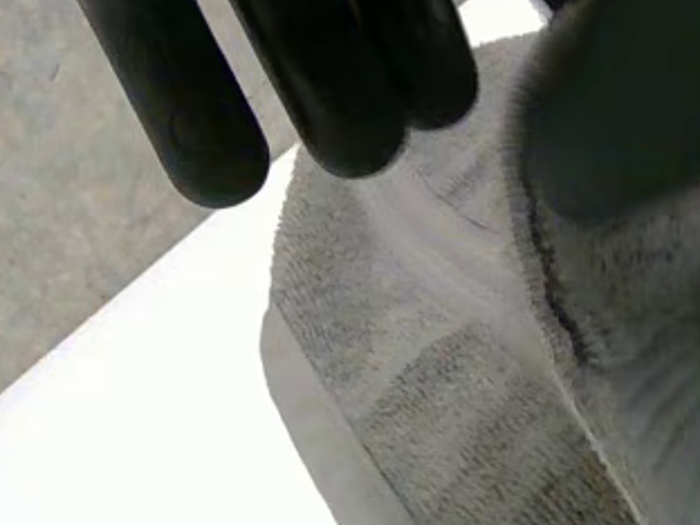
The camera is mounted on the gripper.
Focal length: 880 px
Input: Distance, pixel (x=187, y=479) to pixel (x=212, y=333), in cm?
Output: Close to 12.8 cm.
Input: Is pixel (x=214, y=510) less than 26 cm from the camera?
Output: No.
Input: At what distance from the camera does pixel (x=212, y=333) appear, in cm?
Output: Pixel (x=212, y=333) sits about 47.7 cm away.
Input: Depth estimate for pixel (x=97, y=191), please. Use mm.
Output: 681 mm.
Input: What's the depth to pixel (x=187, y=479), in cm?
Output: Close to 35.8 cm.
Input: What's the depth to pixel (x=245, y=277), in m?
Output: The depth is 0.515 m.
